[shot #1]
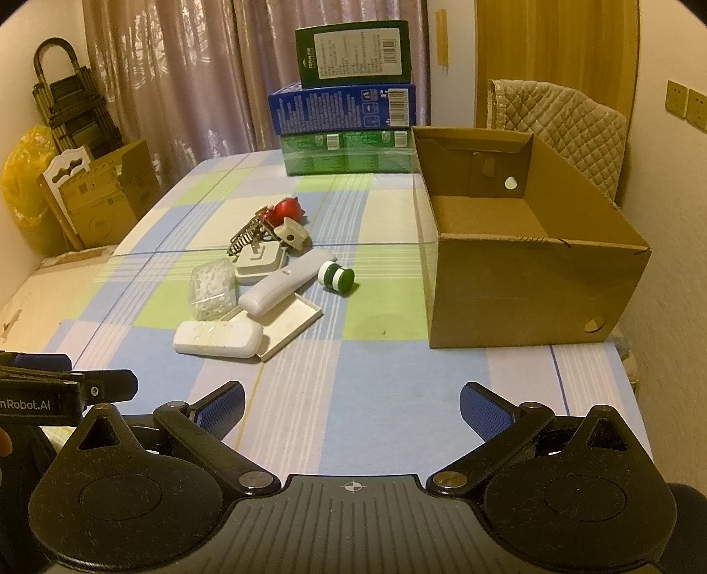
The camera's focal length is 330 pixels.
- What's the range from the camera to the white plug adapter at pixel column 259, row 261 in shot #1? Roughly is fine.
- approximately 0.41 m
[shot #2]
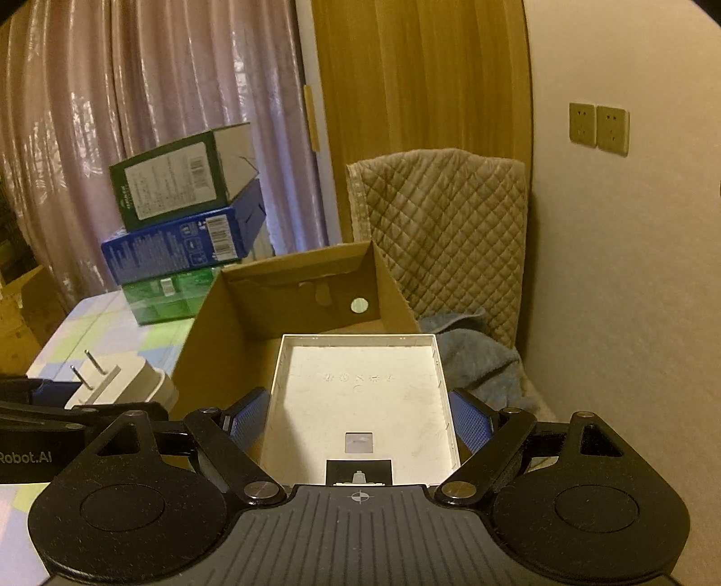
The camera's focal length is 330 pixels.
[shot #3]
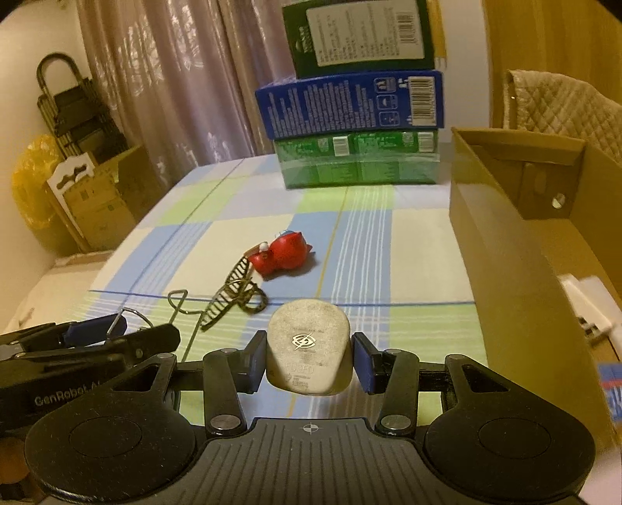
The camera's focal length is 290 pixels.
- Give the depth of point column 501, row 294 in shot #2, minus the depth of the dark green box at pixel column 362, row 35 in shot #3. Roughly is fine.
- 0.50 m
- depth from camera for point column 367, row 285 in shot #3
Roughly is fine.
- approximately 0.31 m
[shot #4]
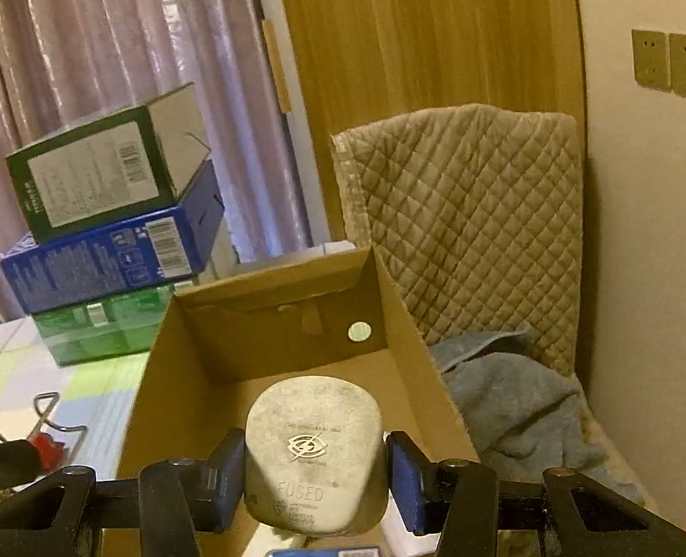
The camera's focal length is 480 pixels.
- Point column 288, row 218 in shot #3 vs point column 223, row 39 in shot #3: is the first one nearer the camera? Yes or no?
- yes
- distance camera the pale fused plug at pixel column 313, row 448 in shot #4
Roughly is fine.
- approximately 0.12 m
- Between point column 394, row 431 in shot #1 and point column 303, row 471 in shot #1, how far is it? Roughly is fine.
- approximately 0.08 m
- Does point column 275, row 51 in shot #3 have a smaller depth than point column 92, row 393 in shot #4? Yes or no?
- no
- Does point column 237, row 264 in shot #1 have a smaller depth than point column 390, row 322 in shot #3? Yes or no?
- no
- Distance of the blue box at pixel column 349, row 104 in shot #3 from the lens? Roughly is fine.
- approximately 0.38 m
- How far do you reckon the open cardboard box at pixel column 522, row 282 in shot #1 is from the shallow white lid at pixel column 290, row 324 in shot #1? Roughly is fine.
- approximately 0.24 m
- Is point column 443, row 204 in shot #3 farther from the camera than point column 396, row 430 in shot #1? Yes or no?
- yes
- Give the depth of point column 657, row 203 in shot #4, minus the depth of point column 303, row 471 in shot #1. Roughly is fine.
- 0.41 m
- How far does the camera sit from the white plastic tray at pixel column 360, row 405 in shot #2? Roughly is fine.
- approximately 0.15 m
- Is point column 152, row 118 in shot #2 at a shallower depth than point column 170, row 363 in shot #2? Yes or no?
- no
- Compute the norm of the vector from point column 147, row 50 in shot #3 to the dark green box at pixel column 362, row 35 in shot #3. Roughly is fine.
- approximately 1.56 m
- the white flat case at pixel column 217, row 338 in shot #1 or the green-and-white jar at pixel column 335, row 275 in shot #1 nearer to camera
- the white flat case
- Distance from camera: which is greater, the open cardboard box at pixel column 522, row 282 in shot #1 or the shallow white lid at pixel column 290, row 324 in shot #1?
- the shallow white lid
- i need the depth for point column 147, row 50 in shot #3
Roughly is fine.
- approximately 1.09 m
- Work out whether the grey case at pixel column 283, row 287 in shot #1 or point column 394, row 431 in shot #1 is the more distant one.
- the grey case at pixel column 283, row 287 in shot #1
